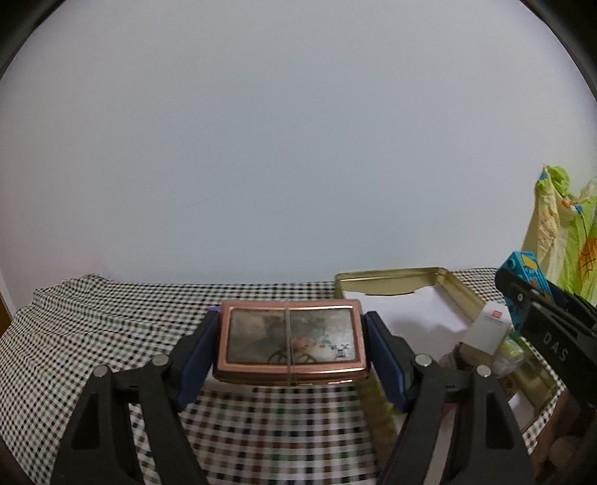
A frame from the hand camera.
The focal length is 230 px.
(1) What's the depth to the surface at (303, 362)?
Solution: approx. 93 millimeters
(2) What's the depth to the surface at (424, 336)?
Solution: approx. 251 millimeters
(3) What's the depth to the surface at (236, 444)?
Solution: approx. 145 millimeters
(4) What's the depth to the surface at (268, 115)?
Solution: approx. 311 millimeters
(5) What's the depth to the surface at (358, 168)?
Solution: approx. 347 millimeters
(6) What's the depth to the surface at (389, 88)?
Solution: approx. 283 millimeters
